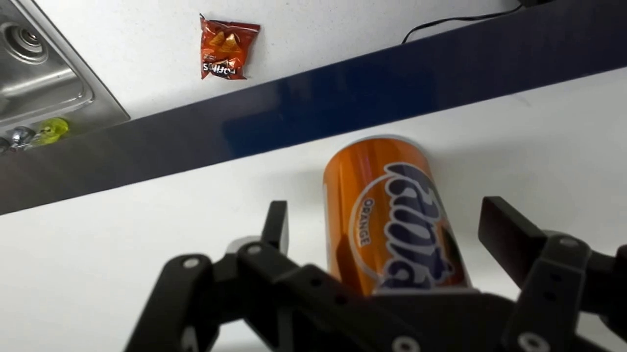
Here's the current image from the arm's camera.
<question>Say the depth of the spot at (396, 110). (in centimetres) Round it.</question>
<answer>18 centimetres</answer>
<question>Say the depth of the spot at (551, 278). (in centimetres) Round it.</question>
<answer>9 centimetres</answer>
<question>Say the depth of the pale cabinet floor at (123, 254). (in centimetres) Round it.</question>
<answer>24 centimetres</answer>
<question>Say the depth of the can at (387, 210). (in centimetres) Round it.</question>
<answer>14 centimetres</answer>
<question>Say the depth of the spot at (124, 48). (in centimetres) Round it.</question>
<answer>83 centimetres</answer>
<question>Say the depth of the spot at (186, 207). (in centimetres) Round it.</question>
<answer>21 centimetres</answer>
